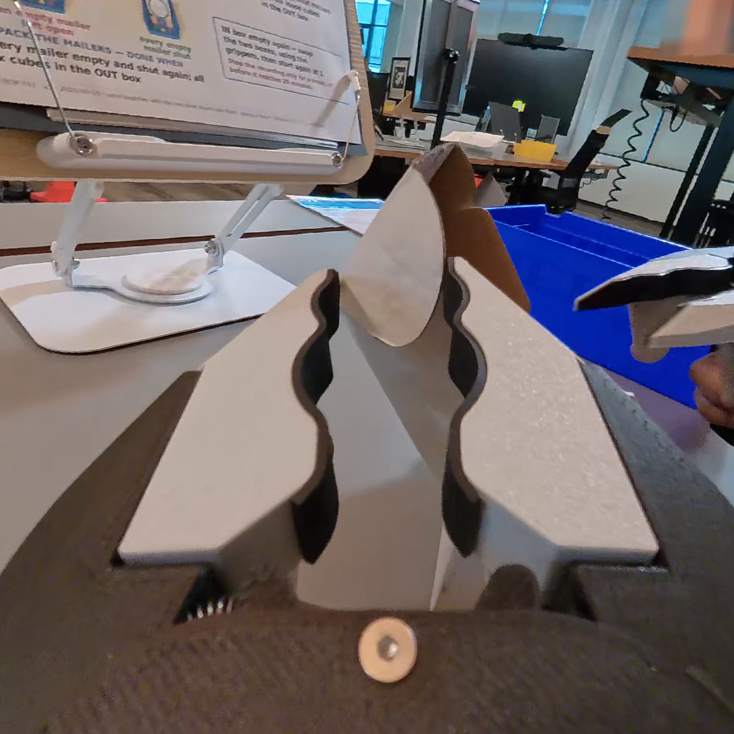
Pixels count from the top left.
What is the depth value of point column 11, row 687?
1: 0.029 meters 2: 0.110 meters 3: 0.057 meters
Answer:
3
What is the depth value of point column 489, row 566?
1: 0.076 meters 2: 0.047 meters 3: 0.018 meters 4: 0.029 meters
Answer:
1
What is the depth value of point column 717, row 146?
1: 0.798 meters 2: 1.440 meters
Answer:
2
